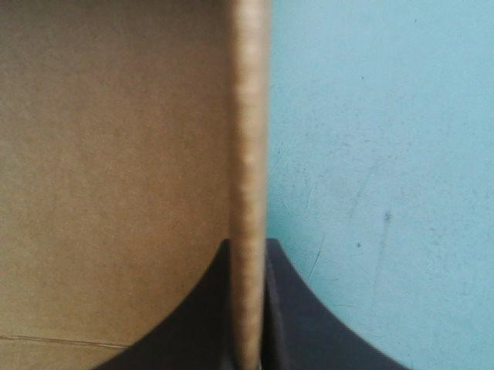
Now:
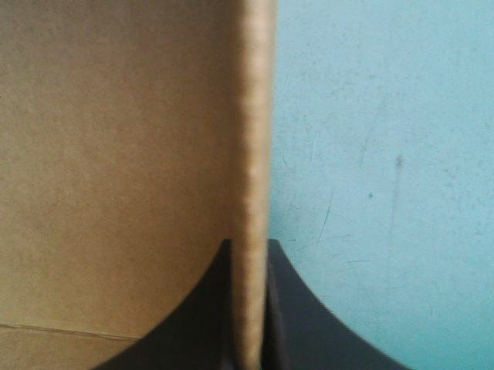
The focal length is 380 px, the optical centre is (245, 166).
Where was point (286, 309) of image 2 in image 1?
on the gripper
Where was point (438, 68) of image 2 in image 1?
[429, 138]
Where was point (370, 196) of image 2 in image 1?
[359, 245]
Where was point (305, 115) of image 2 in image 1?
[305, 168]
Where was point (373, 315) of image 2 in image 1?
hidden
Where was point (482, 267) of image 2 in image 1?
[466, 327]
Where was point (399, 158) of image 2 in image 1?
[388, 213]
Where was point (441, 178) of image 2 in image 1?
[427, 236]
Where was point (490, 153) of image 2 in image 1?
[478, 217]
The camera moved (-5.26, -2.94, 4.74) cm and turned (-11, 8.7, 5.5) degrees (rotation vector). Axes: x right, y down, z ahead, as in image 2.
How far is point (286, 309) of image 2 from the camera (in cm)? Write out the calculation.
In image 1: it moves with the camera, so can't triangulate
Depth ≈ 8.0 cm
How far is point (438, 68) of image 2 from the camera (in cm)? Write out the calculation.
In image 1: (429, 138)
Lens distortion: small
With the camera's turn undone = (429, 138) rotated by (11, -8.7, -5.5) degrees = (361, 52)
Disparity in x = 361 - 438 = -77 px
Pixels from centre = 361 - 245 = 116 px
Depth = (focal length * move right - pixels from centre * move ahead) / disparity = (380 * (-5.26) - 116 * 4.74) / (-77) = (-1998.8 - 549.84) / (-77) = -2548.64 / (-77) = 33.1 cm
